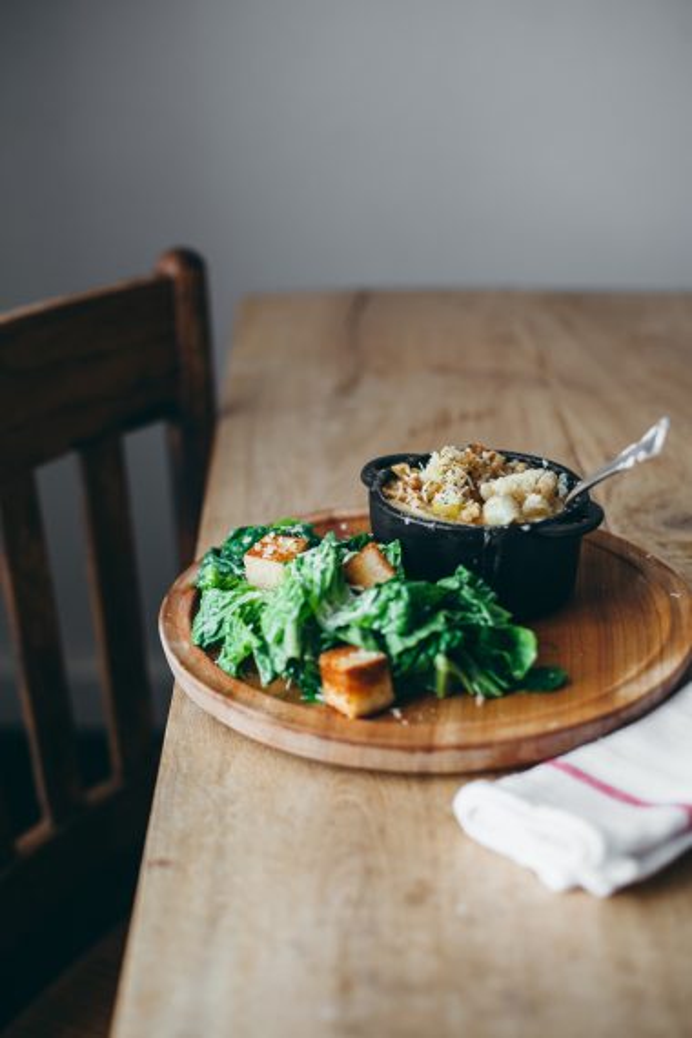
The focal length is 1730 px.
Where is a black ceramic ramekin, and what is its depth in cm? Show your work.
Location: (488, 549)
Edge pixels: (370, 510), (578, 563)
Size in the image = √((578 − 370)² + (563 − 510)²) = 215 px
Physical size ≈ 11.4 cm
Distance from the camera = focal length × physical size / size in the image = 1730 × 11.4 / 215 = 91.7 cm
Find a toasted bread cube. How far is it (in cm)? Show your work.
Location: (356, 680)
Edge pixels: (323, 652), (390, 705)
Size in the image = √((390 − 323)² + (705 − 652)²) = 85 px
Physical size ≈ 4.2 cm
Distance from the camera = focal length × physical size / size in the image = 1730 × 4.2 / 85 = 85.5 cm
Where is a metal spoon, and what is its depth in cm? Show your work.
Location: (625, 457)
Edge pixels: (565, 501), (669, 427)
Size in the image = √((669 − 565)² + (501 − 427)²) = 128 px
Physical size ≈ 6.8 cm
Distance from the camera = focal length × physical size / size in the image = 1730 × 6.8 / 128 = 91.9 cm
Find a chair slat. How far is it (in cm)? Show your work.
Location: (117, 605)
Edge pixels: (99, 441), (132, 773)
Size in the image = √((132 − 99)² + (773 − 441)²) = 334 px
Physical size ≈ 25.1 cm
Distance from the camera = focal length × physical size / size in the image = 1730 × 25.1 / 334 = 130.0 cm
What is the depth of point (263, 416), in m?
1.380
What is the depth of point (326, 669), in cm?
85.1
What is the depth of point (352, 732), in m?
0.839
